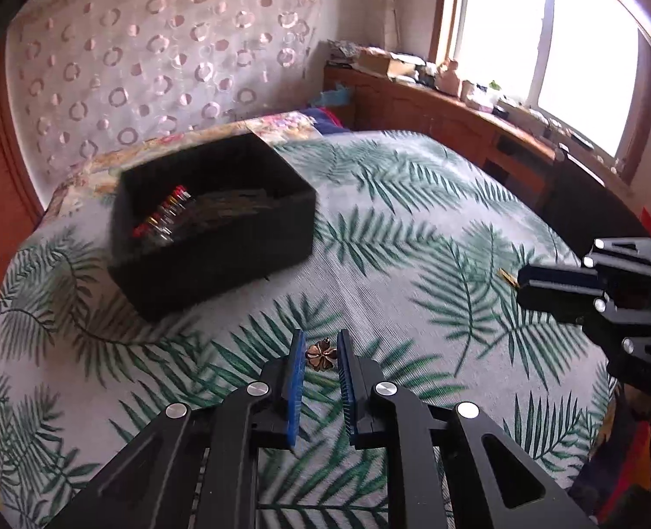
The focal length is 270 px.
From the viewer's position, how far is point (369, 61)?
1.398m

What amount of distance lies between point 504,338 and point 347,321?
0.390ft

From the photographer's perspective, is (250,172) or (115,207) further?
(250,172)

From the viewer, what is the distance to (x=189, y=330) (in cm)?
14.6

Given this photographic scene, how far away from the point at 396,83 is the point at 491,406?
1709mm

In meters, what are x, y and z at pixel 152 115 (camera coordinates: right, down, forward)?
(-1.208, -1.060, 1.363)

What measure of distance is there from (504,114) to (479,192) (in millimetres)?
1373

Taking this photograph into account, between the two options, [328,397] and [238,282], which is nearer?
[328,397]

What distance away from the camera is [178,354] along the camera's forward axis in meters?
0.134

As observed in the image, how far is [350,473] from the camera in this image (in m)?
0.101

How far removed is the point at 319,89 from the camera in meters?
1.884

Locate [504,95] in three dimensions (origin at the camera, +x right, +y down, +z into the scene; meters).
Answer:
(1.108, -1.048, 1.117)

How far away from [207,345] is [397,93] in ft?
5.543

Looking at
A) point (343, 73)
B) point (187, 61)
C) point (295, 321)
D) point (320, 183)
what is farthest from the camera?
point (343, 73)

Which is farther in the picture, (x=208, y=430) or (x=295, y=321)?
(x=295, y=321)

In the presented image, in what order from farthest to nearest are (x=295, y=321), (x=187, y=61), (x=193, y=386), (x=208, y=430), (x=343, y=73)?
(x=343, y=73)
(x=187, y=61)
(x=295, y=321)
(x=193, y=386)
(x=208, y=430)

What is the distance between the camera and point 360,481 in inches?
3.84

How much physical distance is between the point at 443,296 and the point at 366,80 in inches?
72.65

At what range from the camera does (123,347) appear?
130mm

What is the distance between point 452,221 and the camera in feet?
0.796

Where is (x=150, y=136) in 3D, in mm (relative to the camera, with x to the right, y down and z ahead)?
(-1255, -939, 1461)

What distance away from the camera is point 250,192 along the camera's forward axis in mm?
192

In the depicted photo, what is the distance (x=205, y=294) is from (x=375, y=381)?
121 mm
